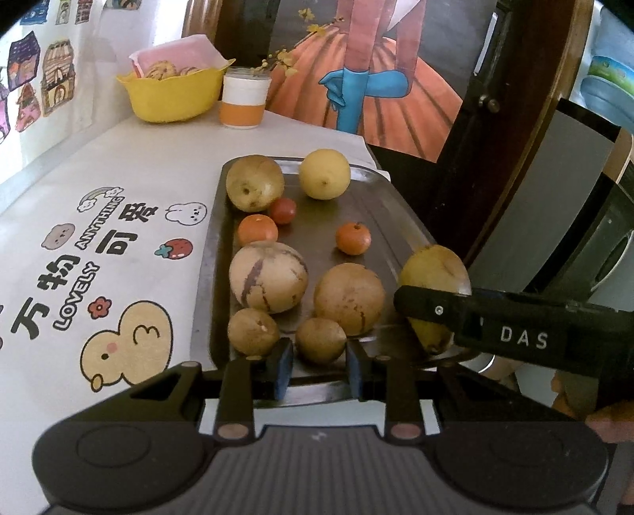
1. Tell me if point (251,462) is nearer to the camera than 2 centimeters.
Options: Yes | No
No
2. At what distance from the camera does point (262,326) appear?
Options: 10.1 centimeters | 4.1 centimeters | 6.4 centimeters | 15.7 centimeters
15.7 centimeters
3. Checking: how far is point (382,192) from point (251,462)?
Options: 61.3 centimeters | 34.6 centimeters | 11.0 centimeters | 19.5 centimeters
34.6 centimeters
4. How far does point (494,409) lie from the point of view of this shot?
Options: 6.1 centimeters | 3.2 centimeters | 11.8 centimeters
6.1 centimeters
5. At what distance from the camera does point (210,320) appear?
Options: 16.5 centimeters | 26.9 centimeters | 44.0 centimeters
16.5 centimeters
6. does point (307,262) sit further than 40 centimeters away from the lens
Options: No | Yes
No
